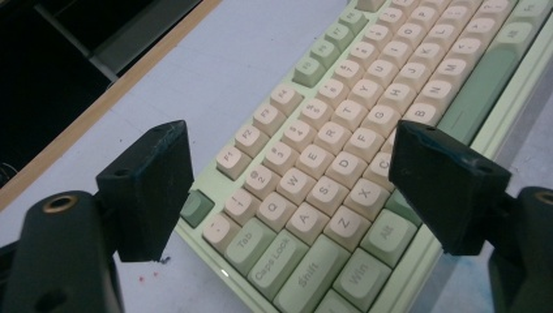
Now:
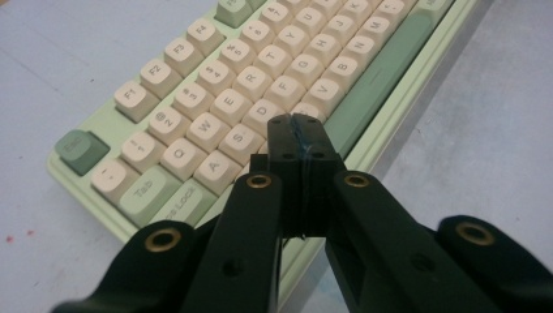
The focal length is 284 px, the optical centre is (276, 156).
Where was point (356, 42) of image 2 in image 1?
[431, 87]
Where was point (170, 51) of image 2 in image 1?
[257, 115]
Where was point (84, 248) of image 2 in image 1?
[195, 290]
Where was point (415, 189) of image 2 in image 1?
hidden
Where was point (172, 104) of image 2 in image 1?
[263, 162]
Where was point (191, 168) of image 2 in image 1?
[283, 220]
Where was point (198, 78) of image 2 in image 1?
[283, 137]
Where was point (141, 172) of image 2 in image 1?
[241, 225]
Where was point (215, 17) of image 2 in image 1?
[293, 80]
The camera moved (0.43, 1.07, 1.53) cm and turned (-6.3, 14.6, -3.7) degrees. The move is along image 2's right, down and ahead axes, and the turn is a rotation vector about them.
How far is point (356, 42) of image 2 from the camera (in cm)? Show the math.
In image 1: (431, 87)
Lens distortion: small
Without the rotation = (431, 87) rotated by (6.3, -14.6, 3.7) degrees = (355, 69)
Shift in y = 69 - 42 = 27 px
Pixels from centre = 69 - 156 = -87 px
Depth = (focal length × move down - pixels from centre × move ahead) / shift = (284 × 1.07 - (-87) × 1.53) / 27 = (303.88 - (-133.11)) / 27 = 436.99 / 27 = 16.2 cm
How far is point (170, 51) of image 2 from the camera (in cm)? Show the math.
In image 1: (257, 115)
Lens distortion: small
Without the rotation = (257, 115) rotated by (6.3, -14.6, 3.7) degrees = (184, 76)
Shift in y = 76 - 51 = 25 px
Pixels from centre = 76 - 156 = -80 px
Depth = (focal length × move down - pixels from centre × move ahead) / shift = (284 × 1.07 - (-80) × 1.53) / 25 = (303.88 - (-122.4)) / 25 = 426.28 / 25 = 17.1 cm
